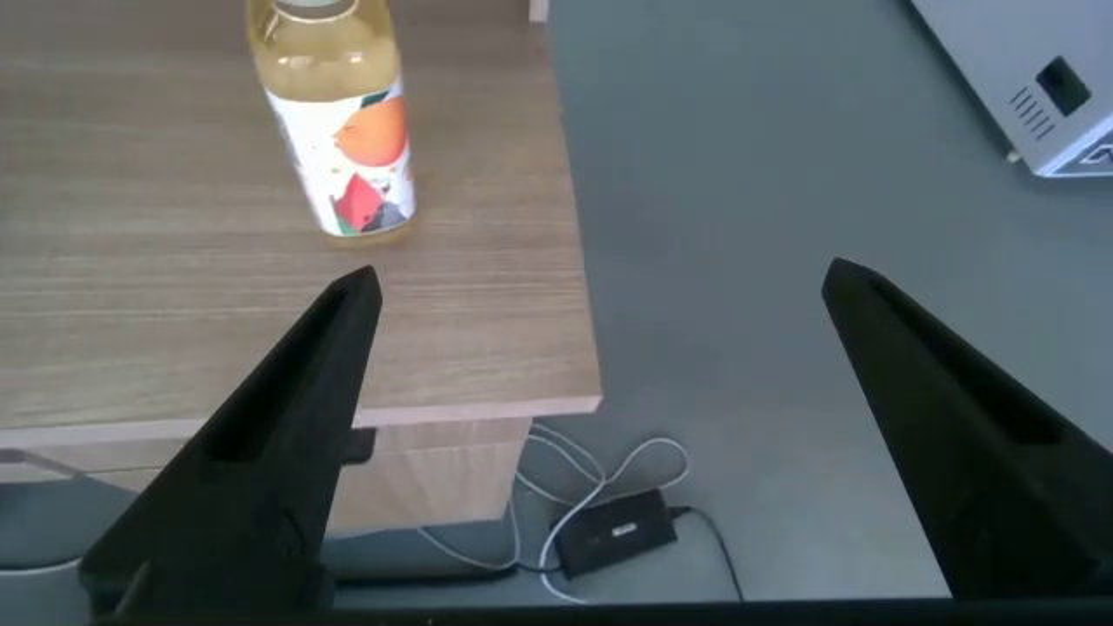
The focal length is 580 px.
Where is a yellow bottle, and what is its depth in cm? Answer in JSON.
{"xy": [322, 40], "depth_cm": 23.4}
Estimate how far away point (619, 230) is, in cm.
134.4
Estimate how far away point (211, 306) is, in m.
0.33
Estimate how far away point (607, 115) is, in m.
1.52
